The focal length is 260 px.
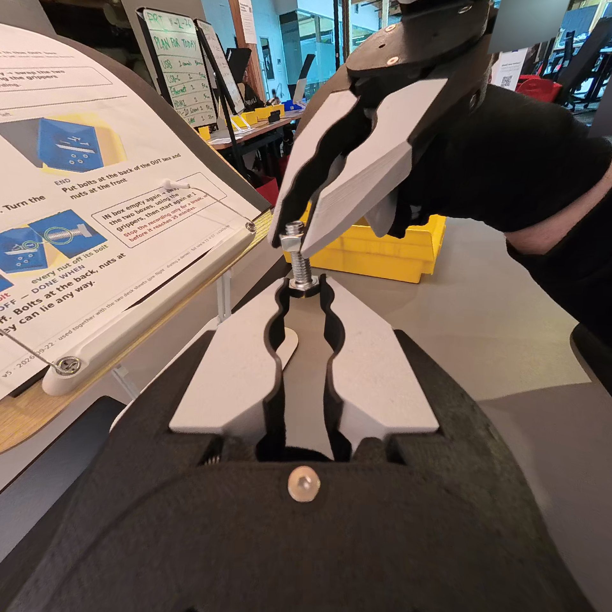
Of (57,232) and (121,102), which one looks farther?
(121,102)

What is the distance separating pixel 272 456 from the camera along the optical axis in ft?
0.86

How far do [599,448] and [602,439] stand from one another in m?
0.01

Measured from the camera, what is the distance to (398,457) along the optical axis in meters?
0.06

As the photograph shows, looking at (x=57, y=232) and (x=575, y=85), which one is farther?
(x=575, y=85)

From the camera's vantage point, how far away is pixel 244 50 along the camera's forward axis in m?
1.98

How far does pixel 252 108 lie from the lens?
2.95m

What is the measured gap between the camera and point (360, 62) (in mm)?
148

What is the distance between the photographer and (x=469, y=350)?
0.33 meters

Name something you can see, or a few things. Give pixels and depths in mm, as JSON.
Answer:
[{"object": "slanted instruction board", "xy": [99, 198], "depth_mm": 219}, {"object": "silver bolt", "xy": [300, 265], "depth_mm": 131}, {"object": "yellow bin", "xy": [381, 255], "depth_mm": 427}, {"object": "silver hex nut", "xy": [293, 241], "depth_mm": 121}]

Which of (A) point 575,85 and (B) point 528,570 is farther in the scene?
(A) point 575,85

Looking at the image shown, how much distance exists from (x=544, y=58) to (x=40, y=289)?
3357 millimetres

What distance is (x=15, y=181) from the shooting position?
0.19 meters

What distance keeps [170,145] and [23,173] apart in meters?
0.13

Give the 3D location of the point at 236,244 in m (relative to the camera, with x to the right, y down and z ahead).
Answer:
(-0.069, -0.061, 0.253)

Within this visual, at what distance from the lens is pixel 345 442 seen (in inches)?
10.48

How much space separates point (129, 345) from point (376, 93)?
232mm

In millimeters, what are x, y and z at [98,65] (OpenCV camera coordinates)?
(-223, -259, 276)
